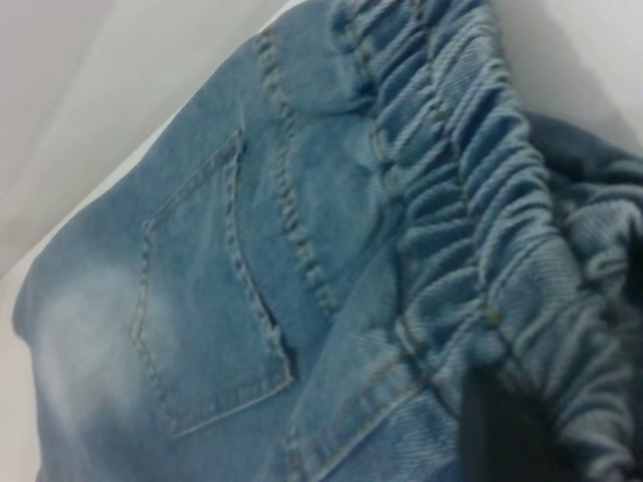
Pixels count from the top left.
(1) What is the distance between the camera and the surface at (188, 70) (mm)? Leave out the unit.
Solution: 410
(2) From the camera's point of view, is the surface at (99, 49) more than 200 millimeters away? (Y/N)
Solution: Y
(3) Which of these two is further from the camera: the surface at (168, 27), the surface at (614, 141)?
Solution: surface at (168, 27)
